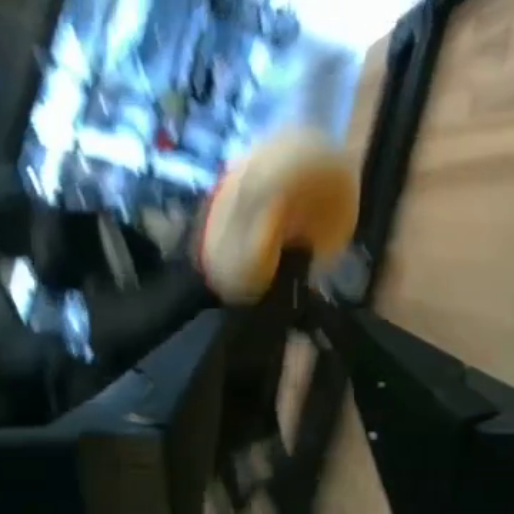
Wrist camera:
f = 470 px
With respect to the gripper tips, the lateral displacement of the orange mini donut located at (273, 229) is 0.4cm to the left.
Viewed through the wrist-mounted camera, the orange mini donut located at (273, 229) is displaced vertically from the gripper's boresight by 1.7cm up.
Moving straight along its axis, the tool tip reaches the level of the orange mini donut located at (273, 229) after 2.7cm.
